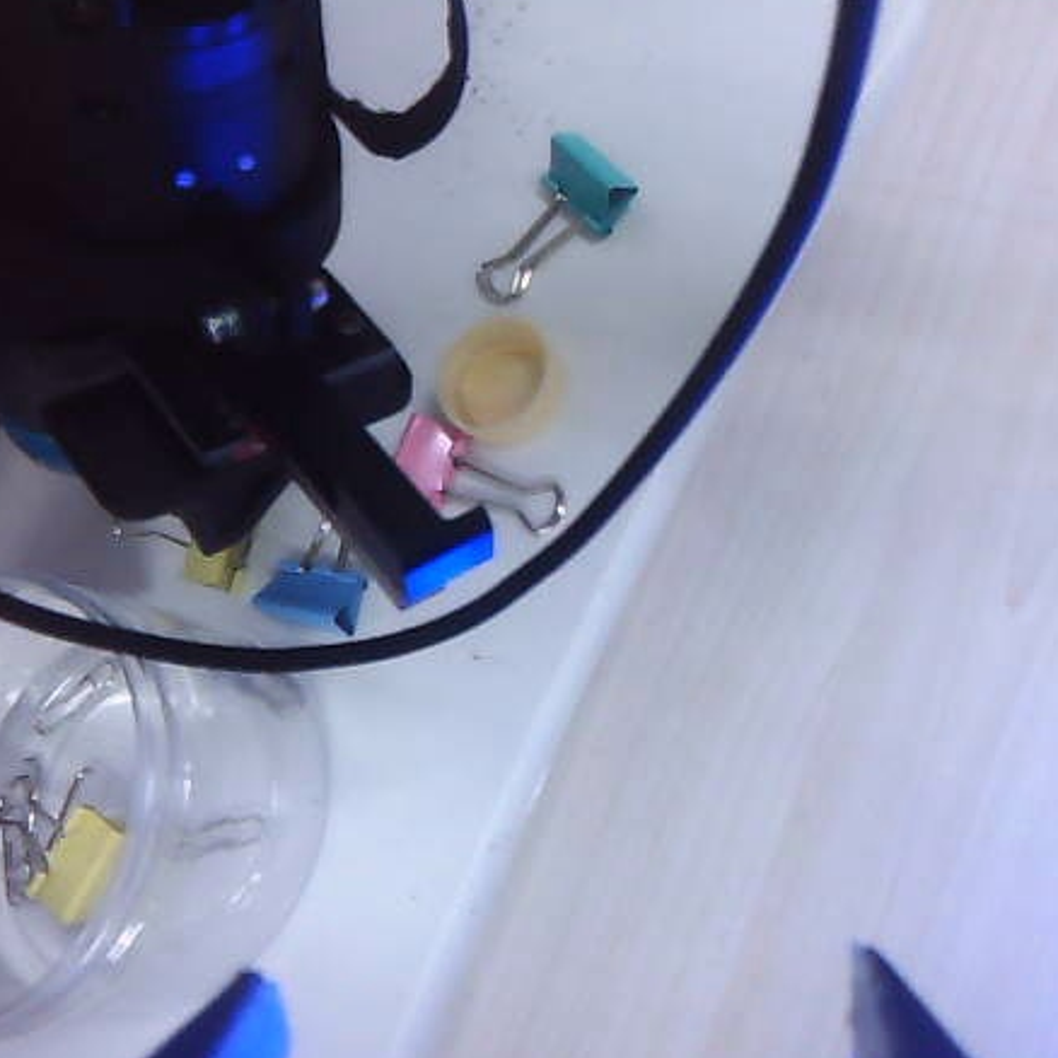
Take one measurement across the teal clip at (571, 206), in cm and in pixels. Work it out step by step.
Physical size ~ 4.4 cm
Edges: (521, 295), (602, 152)
Apparent size = sqrt((602 - 521)**2 + (295 - 152)**2) = 164 px
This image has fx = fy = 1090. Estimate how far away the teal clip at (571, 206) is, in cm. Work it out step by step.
Distance = focal length * physical size / apparent size = 1090 * 4.4 / 164 = 29.2 cm
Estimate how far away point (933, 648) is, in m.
0.312
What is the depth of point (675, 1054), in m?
0.300
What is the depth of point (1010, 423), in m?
0.324
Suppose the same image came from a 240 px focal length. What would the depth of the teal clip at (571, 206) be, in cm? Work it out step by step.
Distance = focal length * physical size / apparent size = 240 * 4.4 / 164 = 6.4 cm
